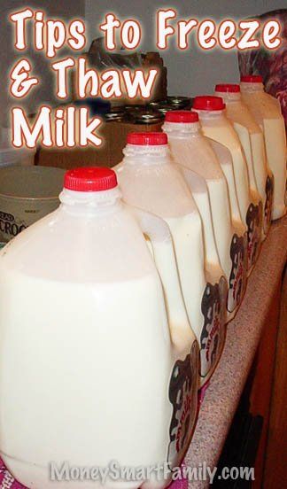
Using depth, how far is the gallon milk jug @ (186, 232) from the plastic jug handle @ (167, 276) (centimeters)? The actual distance between the gallon milk jug @ (186, 232) and the plastic jug handle @ (167, 276) is close to 8.4 centimeters.
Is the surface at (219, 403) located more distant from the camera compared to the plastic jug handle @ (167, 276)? Yep.
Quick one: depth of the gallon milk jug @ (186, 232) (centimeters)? The gallon milk jug @ (186, 232) lies at roughly 86.4 centimeters from the camera.
